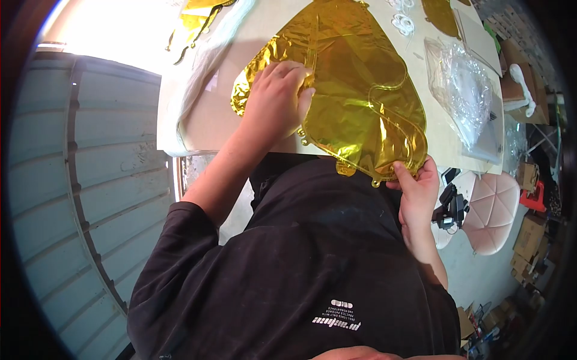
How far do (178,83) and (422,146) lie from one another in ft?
1.786

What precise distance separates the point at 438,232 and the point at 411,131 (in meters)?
0.701

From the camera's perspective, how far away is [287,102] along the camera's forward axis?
25.6 centimetres

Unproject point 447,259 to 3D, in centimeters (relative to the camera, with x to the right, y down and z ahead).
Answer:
(138.6, 76.2, 105.3)

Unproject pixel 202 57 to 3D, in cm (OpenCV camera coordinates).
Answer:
(-19.8, -25.9, 31.5)

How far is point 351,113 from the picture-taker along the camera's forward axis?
0.319 meters

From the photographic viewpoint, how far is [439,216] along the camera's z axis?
0.629m

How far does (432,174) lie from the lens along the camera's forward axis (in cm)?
25.5

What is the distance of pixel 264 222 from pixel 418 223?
10.85 inches

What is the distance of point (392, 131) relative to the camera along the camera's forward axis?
0.999 ft

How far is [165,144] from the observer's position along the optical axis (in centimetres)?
38.0

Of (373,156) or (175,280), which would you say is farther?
(373,156)

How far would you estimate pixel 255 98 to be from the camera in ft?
0.872

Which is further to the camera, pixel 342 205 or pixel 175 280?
pixel 342 205

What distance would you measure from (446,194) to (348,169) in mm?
668

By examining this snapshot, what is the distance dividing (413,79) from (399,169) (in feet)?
0.651

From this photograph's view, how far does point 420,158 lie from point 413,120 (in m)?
0.082

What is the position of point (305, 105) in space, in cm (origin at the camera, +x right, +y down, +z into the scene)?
(2.4, -11.3, 29.4)

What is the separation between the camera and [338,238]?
254 mm

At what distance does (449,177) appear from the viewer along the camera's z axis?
0.845m
